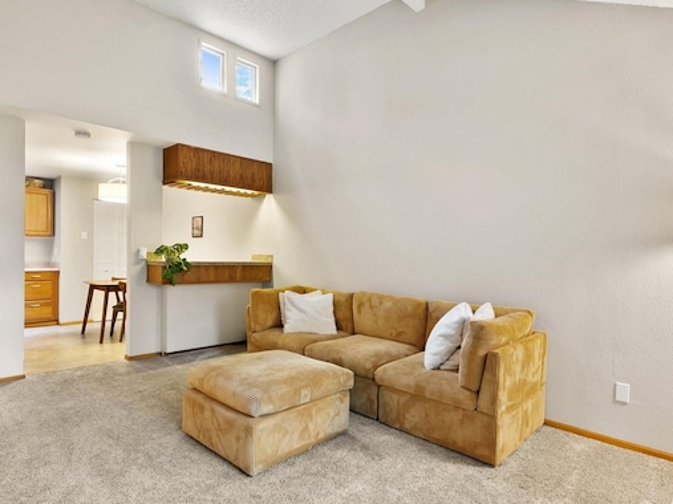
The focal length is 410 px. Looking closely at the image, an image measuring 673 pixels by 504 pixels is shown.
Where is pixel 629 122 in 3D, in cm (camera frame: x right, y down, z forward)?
(190, -84, 260)

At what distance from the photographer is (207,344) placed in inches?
198

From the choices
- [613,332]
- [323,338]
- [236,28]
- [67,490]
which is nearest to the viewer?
[67,490]

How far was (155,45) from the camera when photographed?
4.24 metres

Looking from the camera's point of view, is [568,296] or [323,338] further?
[323,338]

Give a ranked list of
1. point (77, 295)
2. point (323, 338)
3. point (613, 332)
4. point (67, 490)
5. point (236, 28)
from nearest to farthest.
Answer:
point (67, 490), point (613, 332), point (323, 338), point (236, 28), point (77, 295)

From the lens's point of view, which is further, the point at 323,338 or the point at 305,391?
the point at 323,338

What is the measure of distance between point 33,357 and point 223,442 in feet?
11.6

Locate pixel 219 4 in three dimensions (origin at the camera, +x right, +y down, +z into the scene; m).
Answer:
(-1.17, -2.49, 4.10)

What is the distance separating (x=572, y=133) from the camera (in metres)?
2.85

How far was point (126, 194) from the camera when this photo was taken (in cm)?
487

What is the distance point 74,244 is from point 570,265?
6932 millimetres

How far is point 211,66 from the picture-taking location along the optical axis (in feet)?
15.9

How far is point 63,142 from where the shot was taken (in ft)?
14.9

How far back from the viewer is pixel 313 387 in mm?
2428

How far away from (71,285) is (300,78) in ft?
16.0

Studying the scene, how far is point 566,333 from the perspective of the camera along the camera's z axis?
9.38ft

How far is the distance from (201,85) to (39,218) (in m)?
3.92

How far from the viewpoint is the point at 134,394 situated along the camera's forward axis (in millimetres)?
3408

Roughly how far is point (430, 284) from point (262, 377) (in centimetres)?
189

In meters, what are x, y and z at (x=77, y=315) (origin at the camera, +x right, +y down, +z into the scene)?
(-4.15, 1.01, 6.67)

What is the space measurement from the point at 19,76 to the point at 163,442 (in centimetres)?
317

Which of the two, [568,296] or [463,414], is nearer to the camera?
[463,414]
